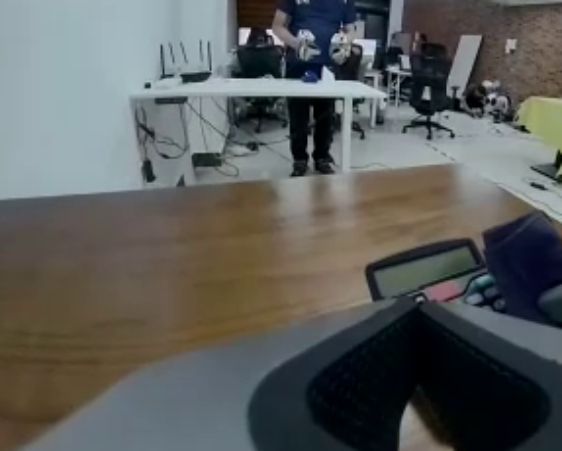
Question: depth from camera for the surface at [310, 165]
No need to be exact.
Answer: 242 cm

Question: depth from camera for the calculator at pixel [427, 273]
No need to be exact.
Answer: 25 cm

Question: depth from camera for the surface at [314, 79]
No need to be exact.
Answer: 165 cm

Question: depth from camera for the surface at [561, 197]
No need to be exact.
Answer: 168 cm

Question: depth from camera for the surface at [206, 259]
No need to be exact.
Answer: 36 cm

